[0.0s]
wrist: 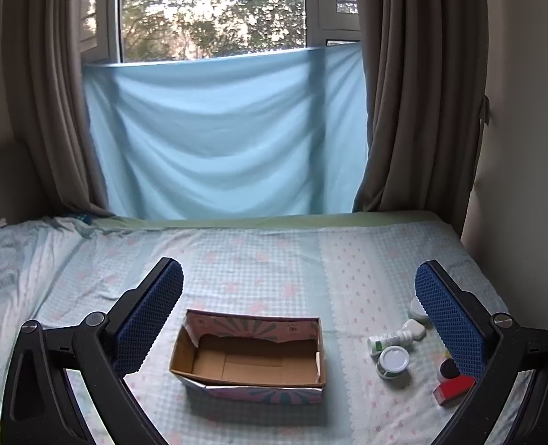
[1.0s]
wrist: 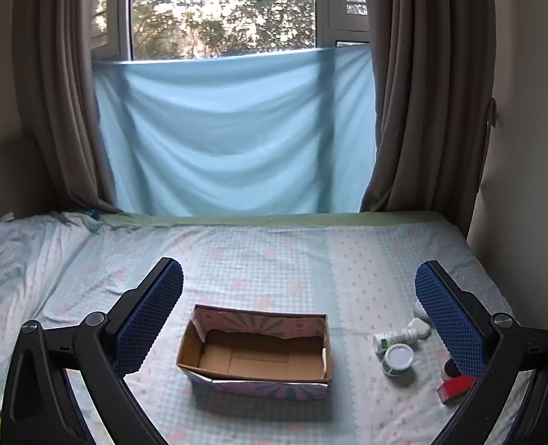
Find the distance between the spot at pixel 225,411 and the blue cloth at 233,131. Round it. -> Roughly 1.01 m.
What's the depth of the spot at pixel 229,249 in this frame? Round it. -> Its depth is about 0.94 m.
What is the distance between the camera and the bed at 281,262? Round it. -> Roughly 0.88 m from the viewpoint.
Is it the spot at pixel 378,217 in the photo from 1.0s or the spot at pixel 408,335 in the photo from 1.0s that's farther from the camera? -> The spot at pixel 378,217 in the photo from 1.0s, by depth.
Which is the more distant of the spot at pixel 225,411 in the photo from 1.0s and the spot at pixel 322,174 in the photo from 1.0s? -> That would be the spot at pixel 322,174 in the photo from 1.0s.
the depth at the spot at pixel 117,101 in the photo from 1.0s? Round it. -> 1.06 m from the camera.
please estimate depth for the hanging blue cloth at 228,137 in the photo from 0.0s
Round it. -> Roughly 1.12 m.
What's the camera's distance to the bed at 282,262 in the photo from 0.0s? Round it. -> Roughly 0.87 m.
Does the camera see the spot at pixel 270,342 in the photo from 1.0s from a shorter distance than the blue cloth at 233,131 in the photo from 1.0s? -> yes
